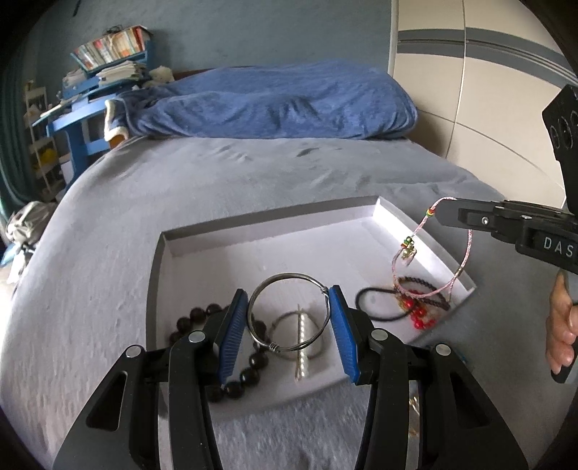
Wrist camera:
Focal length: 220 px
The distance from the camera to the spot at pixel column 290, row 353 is 15.8 cm.
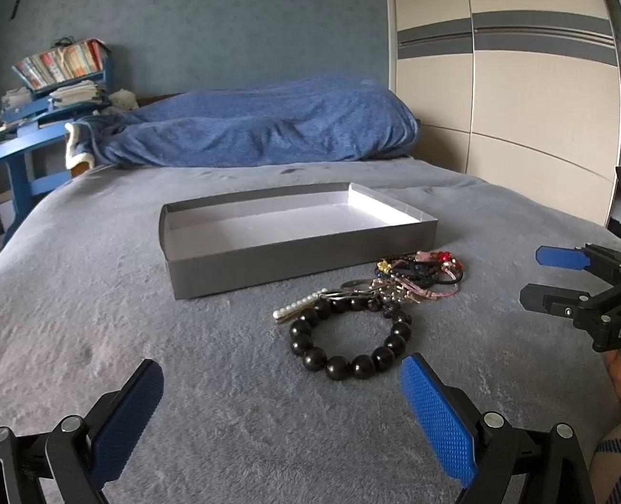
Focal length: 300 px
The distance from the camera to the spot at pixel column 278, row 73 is 165.8 cm.
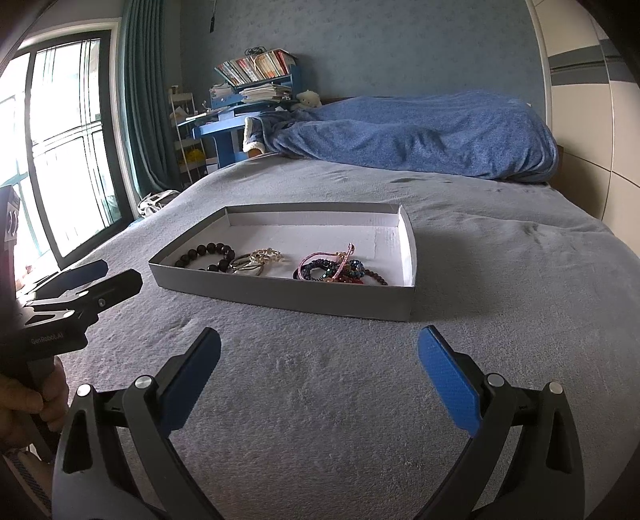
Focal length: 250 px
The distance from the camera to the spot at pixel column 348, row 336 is 18.8 cm.
